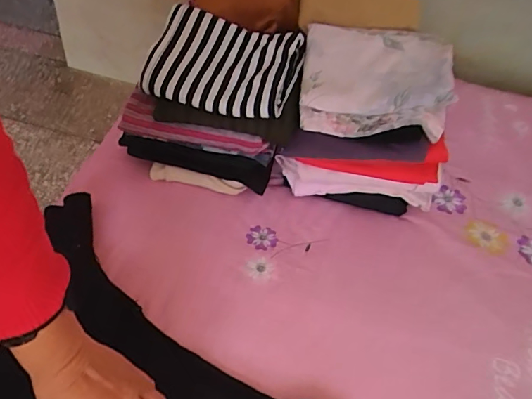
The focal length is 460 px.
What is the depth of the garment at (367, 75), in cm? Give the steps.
Edges: (301, 83), (454, 82)
Real size ≈ 22.2 cm
Size in pixels = √((454 − 301)² + (83 − 82)²) = 153 px
Distance from the camera = focal length × real size ÷ size in pixels = 460 × 22.2 ÷ 153 = 66.7 cm
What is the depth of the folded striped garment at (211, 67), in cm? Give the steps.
Edges: (151, 47), (296, 81)
Real size ≈ 21.8 cm
Size in pixels = √((296 − 151)² + (81 − 47)²) = 149 px
Distance from the camera = focal length × real size ÷ size in pixels = 460 × 21.8 ÷ 149 = 67.3 cm
